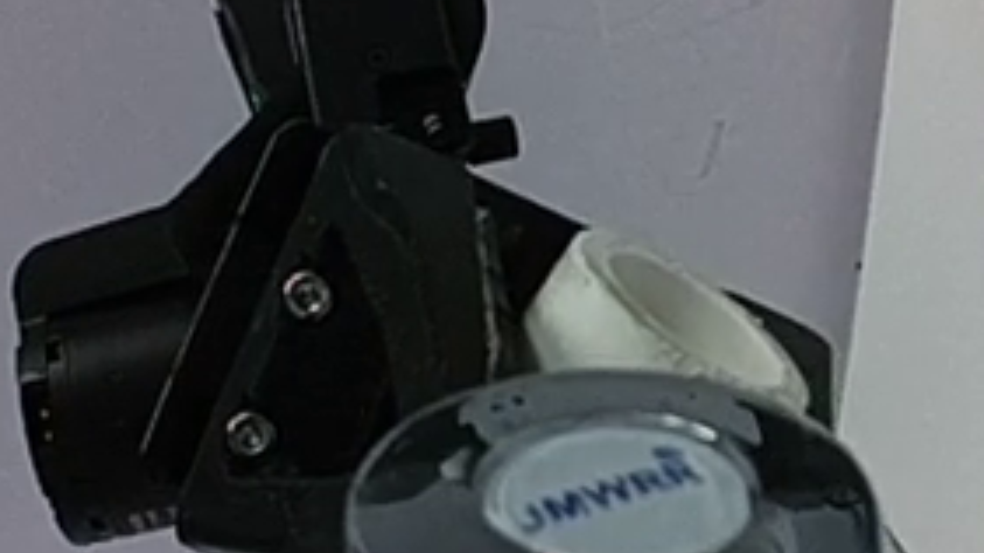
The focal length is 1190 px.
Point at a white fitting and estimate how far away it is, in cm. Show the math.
Position in the image: (621, 309)
Edge pixels: (537, 295), (765, 331)
Apparent size = sqrt((765 - 537)^2 + (331 - 295)^2) = 231 px
Actual size ≈ 3.5 cm
Distance from the camera = focal length * actual size / apparent size = 1190 * 3.5 / 231 = 18.0 cm
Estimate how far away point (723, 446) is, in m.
0.073
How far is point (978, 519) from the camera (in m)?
0.737
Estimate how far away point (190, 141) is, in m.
0.710
